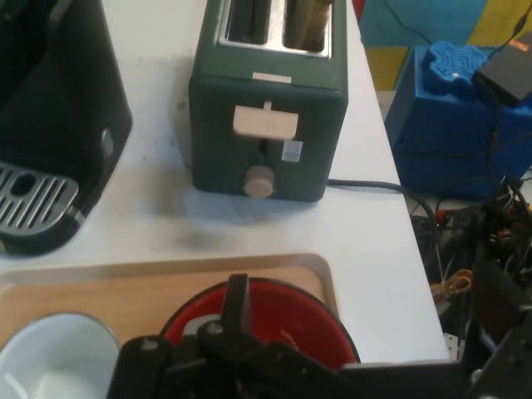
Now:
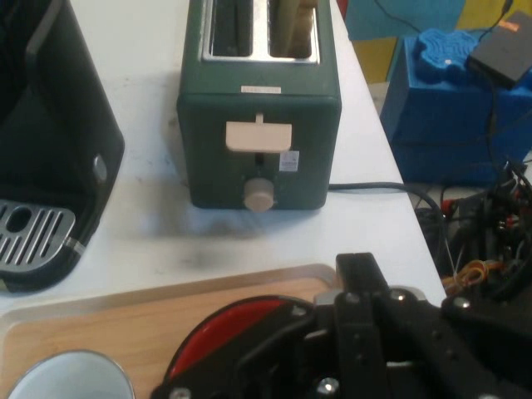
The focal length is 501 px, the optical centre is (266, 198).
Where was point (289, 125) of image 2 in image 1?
[296, 115]
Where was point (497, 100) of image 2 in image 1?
[500, 117]
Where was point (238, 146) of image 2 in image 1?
[245, 130]
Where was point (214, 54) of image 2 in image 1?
[230, 39]
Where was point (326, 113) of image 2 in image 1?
[332, 106]
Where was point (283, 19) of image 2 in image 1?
[299, 13]
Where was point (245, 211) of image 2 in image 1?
[244, 197]
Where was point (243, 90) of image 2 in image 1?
[254, 76]
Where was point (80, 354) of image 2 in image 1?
[74, 315]
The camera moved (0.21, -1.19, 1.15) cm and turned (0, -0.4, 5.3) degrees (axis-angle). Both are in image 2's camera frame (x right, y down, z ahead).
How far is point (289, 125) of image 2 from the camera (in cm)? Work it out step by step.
Match in image 1: (296, 115)
Lens distortion: small
Corrected for the turn = (296, 115) rotated by (0, 0.4, -5.3) degrees = (292, 112)
Disparity in y = 112 - 125 = -13 px
Pixels from centre = 112 - 198 = -86 px
Depth = (focal length * move down - pixels from centre * move ahead) / disparity = (501 * (-1.19) - (-86) * 1.15) / (-13) = (-596.19 - (-98.9)) / (-13) = -497.29 / (-13) = 38.3 cm
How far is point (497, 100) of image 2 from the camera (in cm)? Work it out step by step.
Match in image 1: (500, 117)
Lens distortion: small
Corrected for the turn = (500, 117) rotated by (0, 0.4, -5.3) degrees = (496, 95)
Disparity in y = 95 - 100 = -5 px, too small to triangulate
Depth by eye: about 98.8 cm
